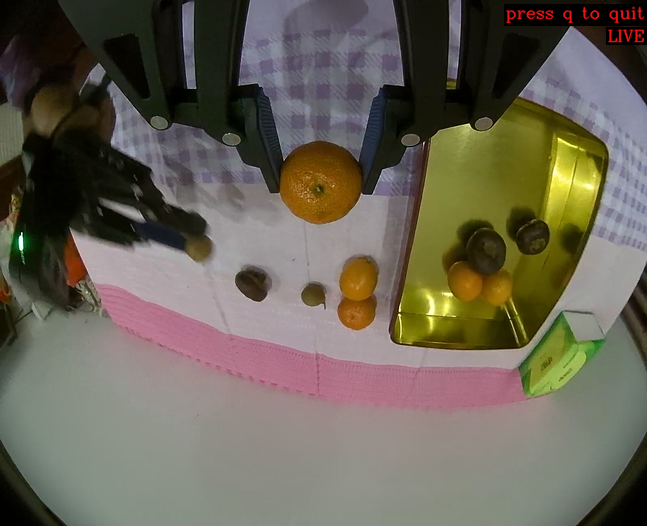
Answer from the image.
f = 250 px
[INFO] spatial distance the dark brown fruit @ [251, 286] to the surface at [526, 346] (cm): 39.6
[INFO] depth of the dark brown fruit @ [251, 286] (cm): 26.8
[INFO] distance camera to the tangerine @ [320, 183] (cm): 9.7
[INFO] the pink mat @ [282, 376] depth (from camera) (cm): 40.8
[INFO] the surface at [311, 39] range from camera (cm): 14.3
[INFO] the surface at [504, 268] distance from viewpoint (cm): 20.9
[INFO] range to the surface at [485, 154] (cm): 16.2
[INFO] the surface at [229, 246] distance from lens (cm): 27.4
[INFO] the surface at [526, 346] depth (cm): 25.7
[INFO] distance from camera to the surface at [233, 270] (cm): 29.3
